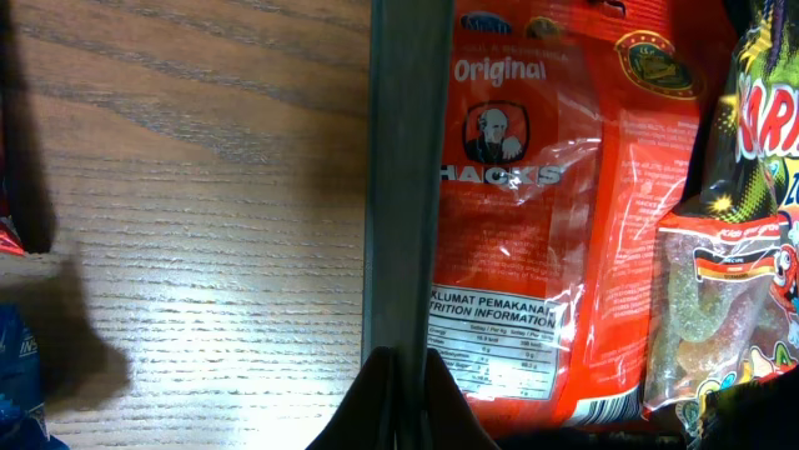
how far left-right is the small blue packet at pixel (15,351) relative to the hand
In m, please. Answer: Left 0.106 m.
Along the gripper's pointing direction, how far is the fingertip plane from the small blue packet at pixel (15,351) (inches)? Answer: 0.5 in.
